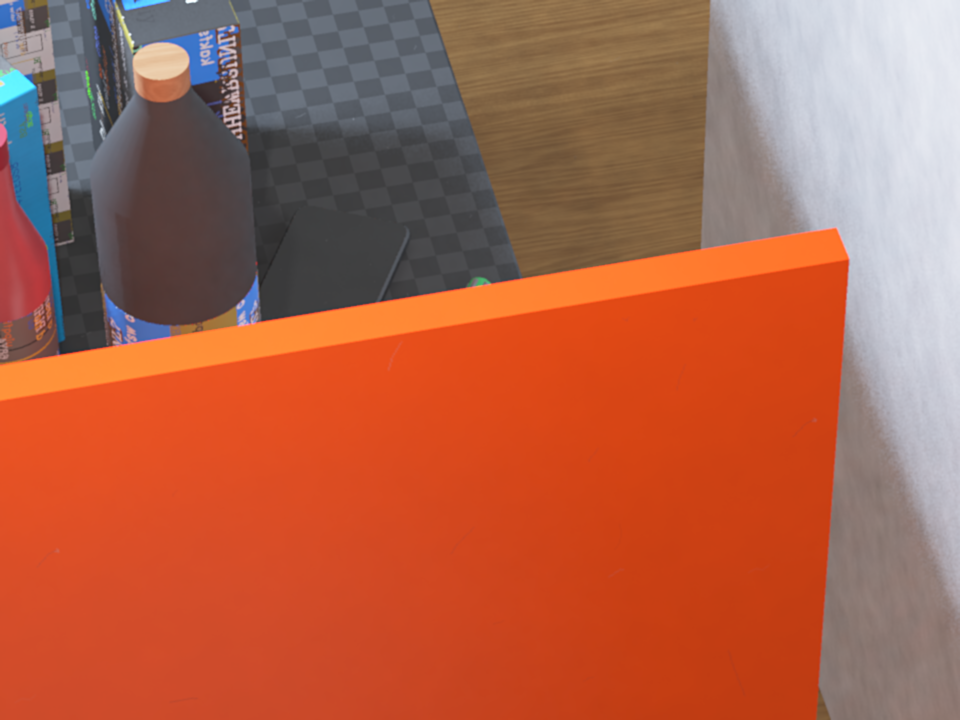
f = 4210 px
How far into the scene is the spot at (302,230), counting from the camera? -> 2.60 m
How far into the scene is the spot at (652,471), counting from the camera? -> 1.86 m
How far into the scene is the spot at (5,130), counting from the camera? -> 2.33 m
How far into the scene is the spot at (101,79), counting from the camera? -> 2.56 m
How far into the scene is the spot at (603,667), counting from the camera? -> 1.95 m
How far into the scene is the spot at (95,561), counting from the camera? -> 1.82 m
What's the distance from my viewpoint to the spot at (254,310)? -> 2.37 m
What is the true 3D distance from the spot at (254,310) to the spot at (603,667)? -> 0.49 m
